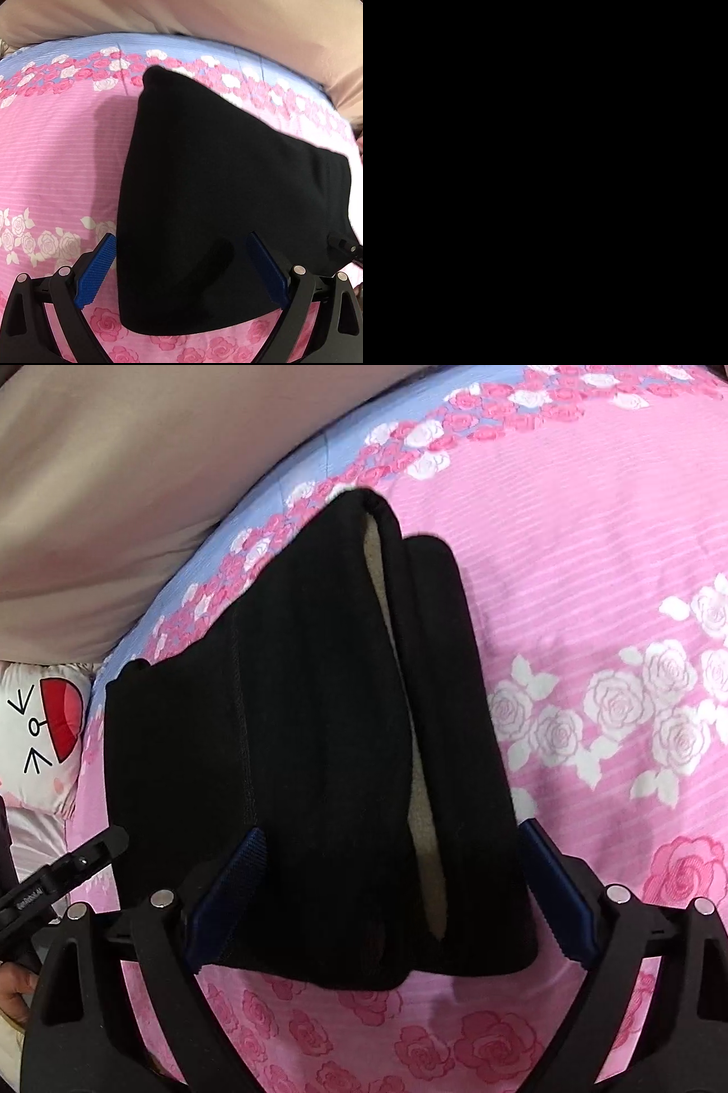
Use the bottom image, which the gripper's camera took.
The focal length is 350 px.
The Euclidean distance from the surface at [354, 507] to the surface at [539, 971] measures twenty-one centimetres.
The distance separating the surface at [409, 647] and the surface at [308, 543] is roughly eight centimetres.
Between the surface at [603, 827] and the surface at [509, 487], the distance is eighteen centimetres.
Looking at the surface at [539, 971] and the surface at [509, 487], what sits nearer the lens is the surface at [539, 971].
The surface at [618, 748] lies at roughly ten centimetres from the camera.
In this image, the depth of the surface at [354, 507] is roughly fourteen centimetres.
